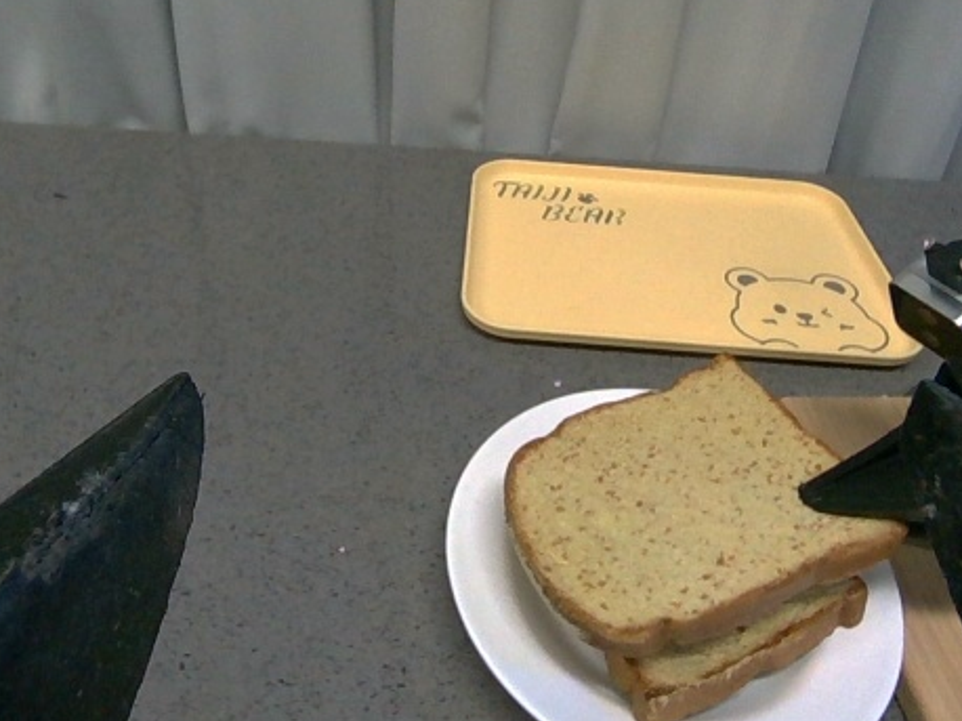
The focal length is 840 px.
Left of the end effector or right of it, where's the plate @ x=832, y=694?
Easy: right.

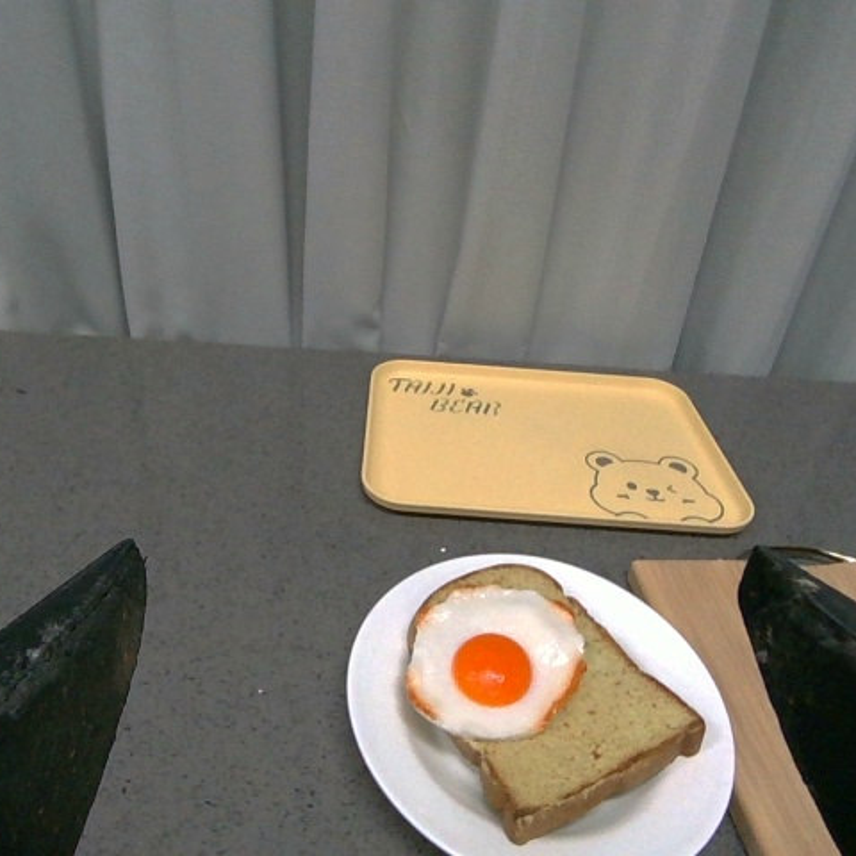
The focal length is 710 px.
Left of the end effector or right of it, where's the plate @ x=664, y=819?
Easy: right.

